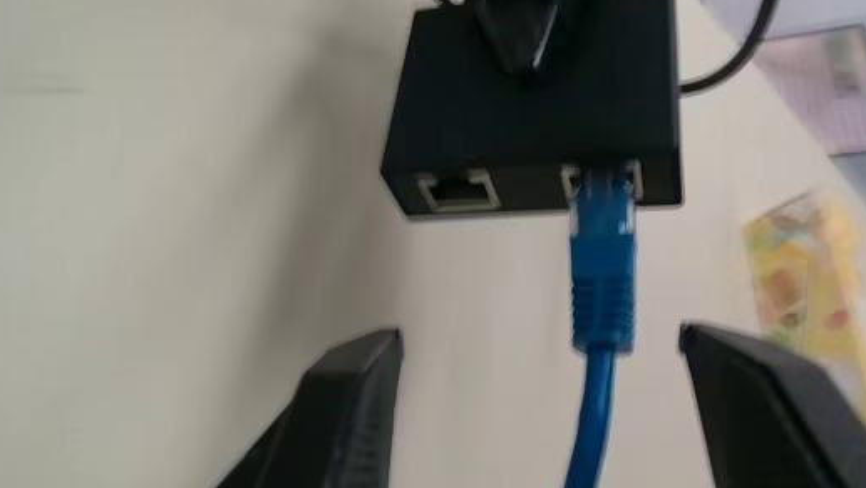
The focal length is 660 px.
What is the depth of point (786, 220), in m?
0.47
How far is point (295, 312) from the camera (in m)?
0.21
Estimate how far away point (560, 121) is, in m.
0.13
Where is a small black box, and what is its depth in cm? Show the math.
Location: (483, 140)
Endpoints: (396, 102), (677, 89)
Span in the image = sqrt((677 - 396)^2 + (102 - 89)^2) = 281 px
Physical span ≈ 6.0 cm
Depth = focal length * physical span / span in the image = 660 * 6.0 / 281 = 14.1 cm
